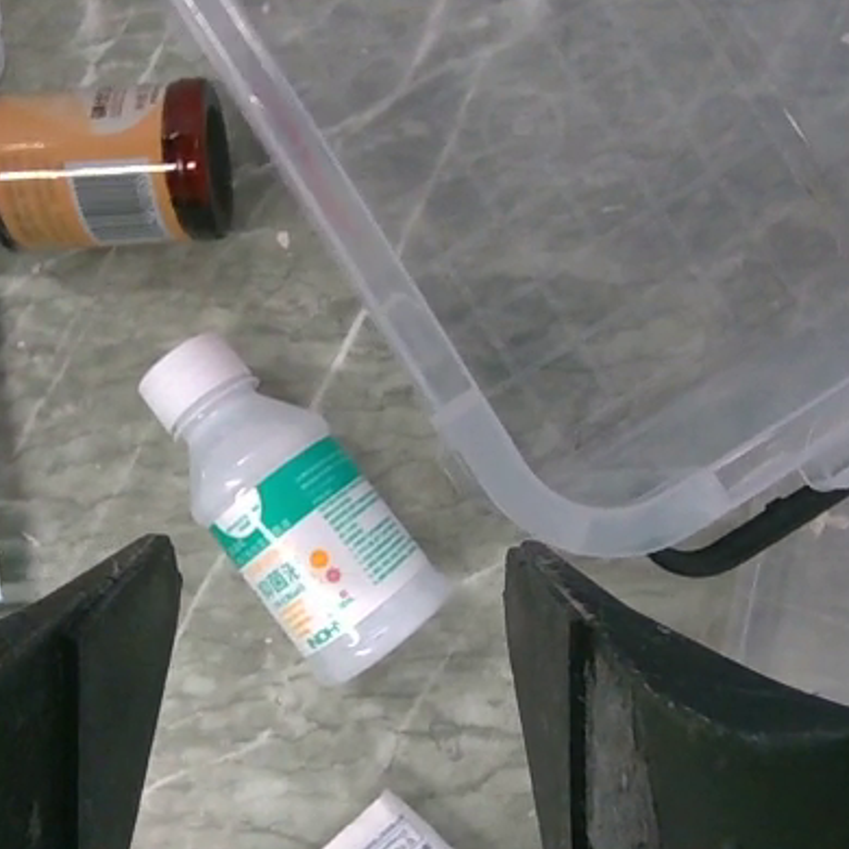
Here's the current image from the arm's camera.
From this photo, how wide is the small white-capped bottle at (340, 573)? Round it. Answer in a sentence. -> The small white-capped bottle at (340, 573) is approximately 4 centimetres in width.
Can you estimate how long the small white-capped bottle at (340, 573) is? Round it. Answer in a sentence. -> Tip to tip, the small white-capped bottle at (340, 573) measures about 10 centimetres.
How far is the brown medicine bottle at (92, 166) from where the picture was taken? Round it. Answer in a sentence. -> The distance from the camera to the brown medicine bottle at (92, 166) is 23 centimetres.
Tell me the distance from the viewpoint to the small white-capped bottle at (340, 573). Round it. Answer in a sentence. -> Seen from the camera, the small white-capped bottle at (340, 573) lies at a depth of 22 centimetres.
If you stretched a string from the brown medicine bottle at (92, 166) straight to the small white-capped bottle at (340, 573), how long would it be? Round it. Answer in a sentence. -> The actual distance between the brown medicine bottle at (92, 166) and the small white-capped bottle at (340, 573) is close to 13 centimetres.
